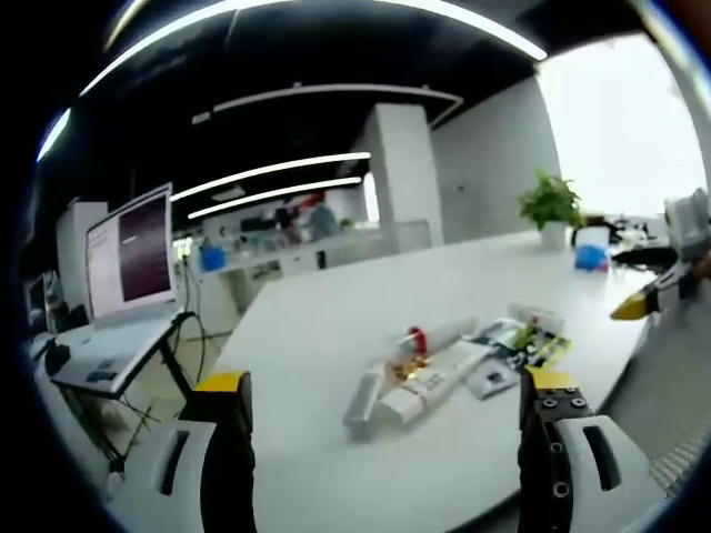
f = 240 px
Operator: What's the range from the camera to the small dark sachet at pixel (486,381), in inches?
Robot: 10.2
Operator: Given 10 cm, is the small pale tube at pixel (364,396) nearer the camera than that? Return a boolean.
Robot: false
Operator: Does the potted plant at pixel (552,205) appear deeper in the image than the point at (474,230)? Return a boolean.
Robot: false
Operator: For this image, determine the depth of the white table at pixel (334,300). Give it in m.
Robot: 0.693
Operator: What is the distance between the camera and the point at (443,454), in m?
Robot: 0.172
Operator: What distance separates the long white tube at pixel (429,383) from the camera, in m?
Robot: 0.247
